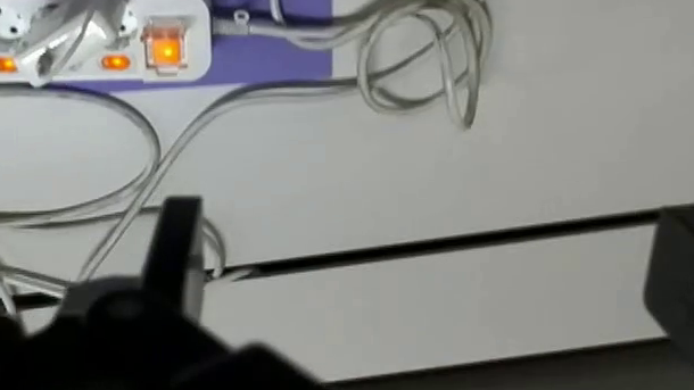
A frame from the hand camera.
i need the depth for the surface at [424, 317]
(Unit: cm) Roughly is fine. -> About 88 centimetres
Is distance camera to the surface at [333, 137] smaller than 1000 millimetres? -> Yes
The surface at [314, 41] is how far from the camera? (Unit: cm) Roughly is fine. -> About 67 centimetres
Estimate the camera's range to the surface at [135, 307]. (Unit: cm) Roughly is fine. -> About 11 centimetres
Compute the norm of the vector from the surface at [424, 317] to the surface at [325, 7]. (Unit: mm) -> About 362 millimetres
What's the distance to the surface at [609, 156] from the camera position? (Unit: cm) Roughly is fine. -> About 80 centimetres
